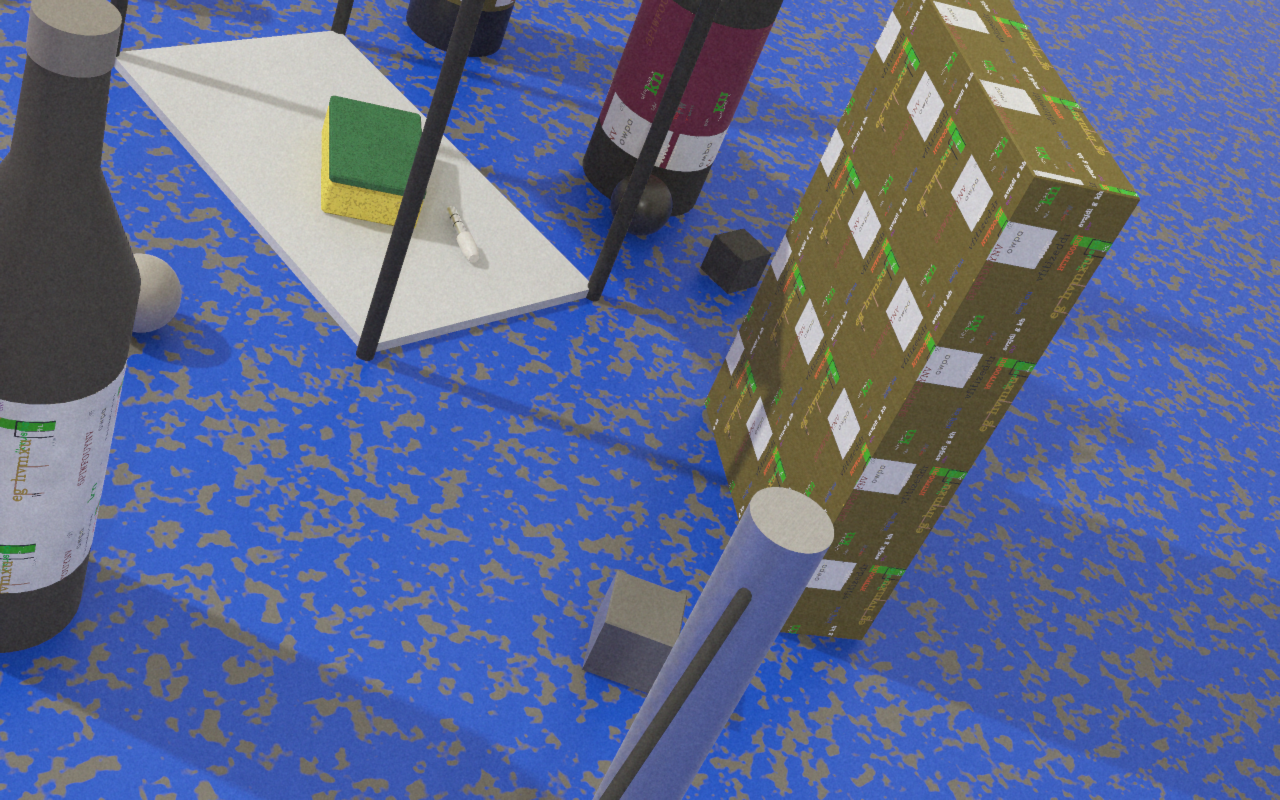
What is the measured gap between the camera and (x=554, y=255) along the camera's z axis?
43.08 inches

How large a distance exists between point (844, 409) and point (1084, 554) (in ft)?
0.913

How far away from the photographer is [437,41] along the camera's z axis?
125.7cm

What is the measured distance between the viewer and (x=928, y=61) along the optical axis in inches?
32.57

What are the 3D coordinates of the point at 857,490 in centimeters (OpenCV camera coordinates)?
(11.0, 4.6, 84.1)

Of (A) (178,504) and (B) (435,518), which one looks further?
(B) (435,518)

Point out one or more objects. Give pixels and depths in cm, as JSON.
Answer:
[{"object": "cube", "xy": [634, 631], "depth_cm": 81.9}, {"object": "ball", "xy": [648, 208], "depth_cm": 113.0}]

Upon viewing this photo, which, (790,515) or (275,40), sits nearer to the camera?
(790,515)

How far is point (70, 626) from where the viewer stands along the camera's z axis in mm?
756

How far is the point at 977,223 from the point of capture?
2.501 ft

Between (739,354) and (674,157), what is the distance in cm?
21.2

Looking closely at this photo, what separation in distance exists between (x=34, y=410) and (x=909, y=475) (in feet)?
1.375

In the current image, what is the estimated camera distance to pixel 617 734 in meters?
0.817

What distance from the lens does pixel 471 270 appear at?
1051 millimetres

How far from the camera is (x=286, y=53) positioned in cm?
117.0

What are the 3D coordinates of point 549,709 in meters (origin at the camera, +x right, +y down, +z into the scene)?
(-0.044, 0.151, 0.814)

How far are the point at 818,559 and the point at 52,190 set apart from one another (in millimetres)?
361
